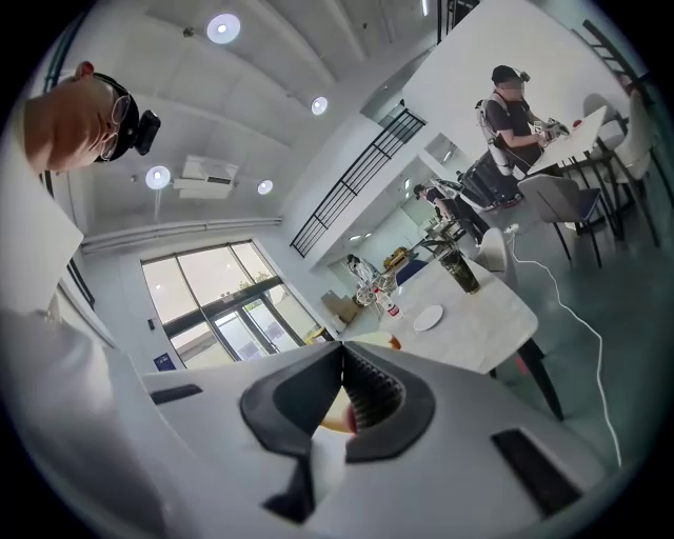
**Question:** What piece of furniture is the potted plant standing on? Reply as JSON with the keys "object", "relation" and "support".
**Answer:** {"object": "potted plant", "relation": "on", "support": "table"}

**Question:** Distance from camera: which is greater, the spot at (278, 208) or the spot at (383, 173)?
**Answer:** spot at (278, 208)

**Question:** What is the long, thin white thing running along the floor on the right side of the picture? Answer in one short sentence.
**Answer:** It is a white cable.

**Question:** Quick one: depth of the point at pixel (428, 317) in m? Just the number.
**Answer:** 0.65

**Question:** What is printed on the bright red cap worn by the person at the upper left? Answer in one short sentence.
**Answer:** The cap that person is wearing is black, not bright red.

**Question:** The spot at (478, 307) and the point at pixel (428, 317): distance in m? Just the number.
**Answer:** 0.24

